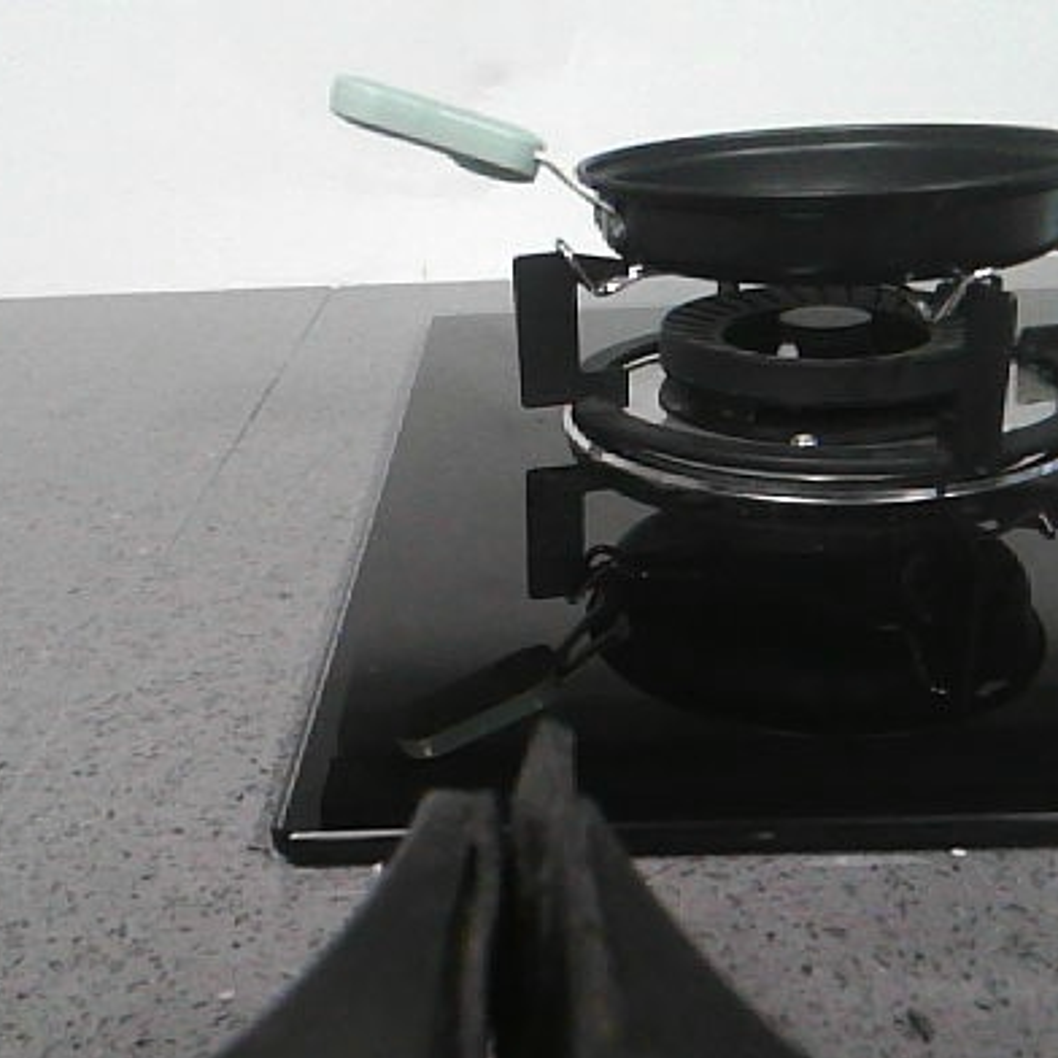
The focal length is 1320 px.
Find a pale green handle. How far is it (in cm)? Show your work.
Location: (500, 149)
Edges: (332, 96), (537, 162)
Span in the image = √((537 - 332)² + (162 - 96)²) = 215 px
True span ≈ 6.1 cm
Depth = focal length × true span / span in the image = 1320 × 6.1 / 215 = 37.5 cm
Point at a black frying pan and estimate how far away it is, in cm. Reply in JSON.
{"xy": [1010, 195], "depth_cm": 35.1}
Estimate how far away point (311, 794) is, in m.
0.27
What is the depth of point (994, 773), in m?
0.26
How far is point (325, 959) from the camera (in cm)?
8.7
